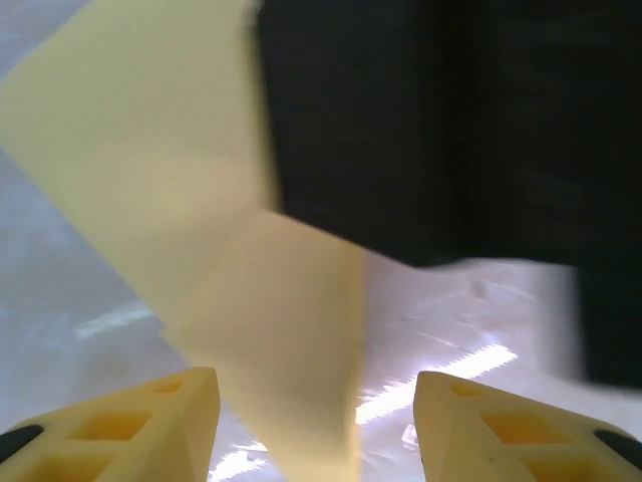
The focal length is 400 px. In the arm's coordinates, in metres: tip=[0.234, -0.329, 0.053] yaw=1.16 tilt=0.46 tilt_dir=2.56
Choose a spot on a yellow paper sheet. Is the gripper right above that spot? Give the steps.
Yellow paper sheet: at (130, 115)
Where the gripper would land: (306, 343)
Offset right in the image ~ -0.060 m
Offset up in the image ~ 0.078 m
Image right, in the arm's axes = (cos(yaw), sin(yaw)) = (cos(1.16), sin(1.16)) = (0.399, 0.917)
Image up, in the arm's axes = (-sin(yaw), cos(yaw)) = (-0.917, 0.399)
Move = offset right * image right + offset up * image up = -0.060 * (0.399, 0.917) + 0.078 * (-0.917, 0.399) = (-0.095, -0.024) m
Goal = tip + move = (0.234, -0.329) + (-0.095, -0.024) = (0.139, -0.353) m
Distance to move = sqrt((-0.095)**2 + (-0.024)**2) = 0.098 m
Lined up (within 0.02 m)? 0.098 >= 0.02, so no
